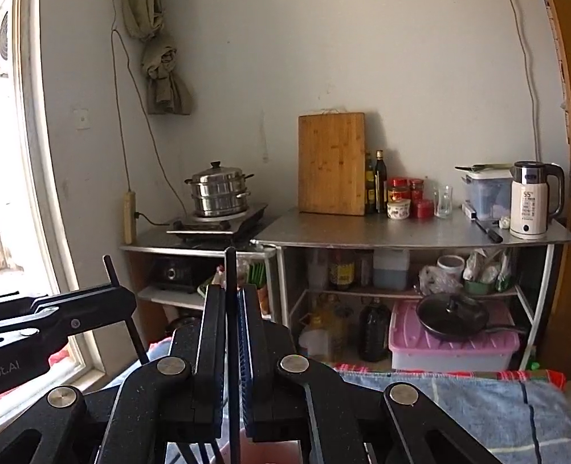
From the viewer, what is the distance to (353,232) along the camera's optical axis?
1282mm

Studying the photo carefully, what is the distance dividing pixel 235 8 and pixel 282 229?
1.104 meters

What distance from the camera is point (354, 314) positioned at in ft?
5.381

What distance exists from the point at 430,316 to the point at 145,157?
143.4 centimetres

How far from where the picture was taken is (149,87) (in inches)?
61.13

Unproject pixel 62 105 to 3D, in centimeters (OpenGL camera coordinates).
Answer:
(-86.8, 49.9, -111.4)

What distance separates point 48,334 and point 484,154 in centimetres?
159.2

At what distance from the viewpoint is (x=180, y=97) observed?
1.647 metres

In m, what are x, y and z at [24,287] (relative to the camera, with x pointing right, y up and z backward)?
(-2.404, -0.571, -2.591)

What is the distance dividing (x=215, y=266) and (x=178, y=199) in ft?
1.677

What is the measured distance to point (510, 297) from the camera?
4.293 ft

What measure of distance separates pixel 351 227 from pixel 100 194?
104.5 cm

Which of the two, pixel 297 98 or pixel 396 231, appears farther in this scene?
pixel 297 98

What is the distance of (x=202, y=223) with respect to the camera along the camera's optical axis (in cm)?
139.1

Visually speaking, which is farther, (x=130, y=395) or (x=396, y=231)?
(x=396, y=231)

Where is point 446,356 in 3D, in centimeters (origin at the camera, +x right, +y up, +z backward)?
(59.6, -45.0, -112.3)

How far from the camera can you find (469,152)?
1.345 metres

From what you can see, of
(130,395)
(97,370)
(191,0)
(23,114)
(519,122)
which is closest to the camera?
(130,395)

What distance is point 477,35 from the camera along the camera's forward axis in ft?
3.869

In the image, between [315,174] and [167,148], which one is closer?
[315,174]

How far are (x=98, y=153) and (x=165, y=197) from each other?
1.525ft

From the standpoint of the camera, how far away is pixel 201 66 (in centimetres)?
160.6

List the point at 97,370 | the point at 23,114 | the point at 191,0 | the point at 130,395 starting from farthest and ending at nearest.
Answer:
the point at 191,0 > the point at 97,370 > the point at 23,114 > the point at 130,395
